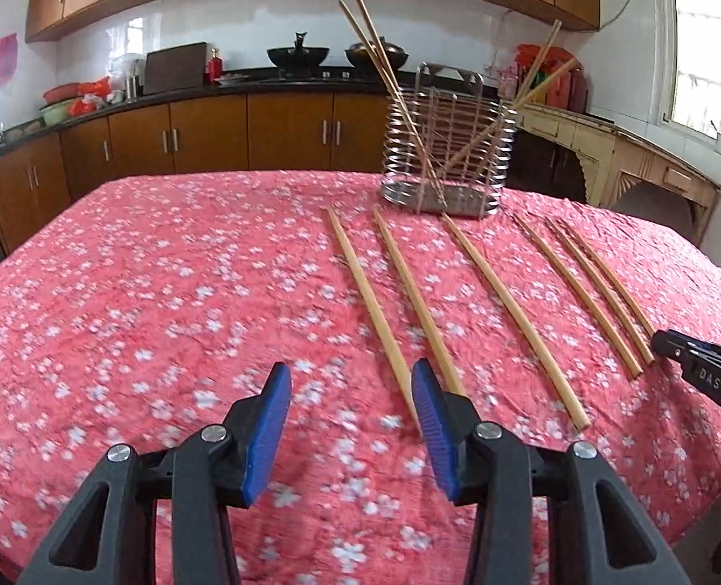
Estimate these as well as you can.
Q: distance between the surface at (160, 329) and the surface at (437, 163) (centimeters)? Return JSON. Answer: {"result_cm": 30.3}
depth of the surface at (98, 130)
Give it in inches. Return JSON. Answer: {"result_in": 43.7}
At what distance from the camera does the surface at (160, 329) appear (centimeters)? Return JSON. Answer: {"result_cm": 17.4}
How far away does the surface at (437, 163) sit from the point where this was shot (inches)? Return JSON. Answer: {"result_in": 13.0}
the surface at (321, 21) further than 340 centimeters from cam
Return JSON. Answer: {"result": false}
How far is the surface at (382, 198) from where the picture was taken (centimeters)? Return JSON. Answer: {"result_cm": 37.7}
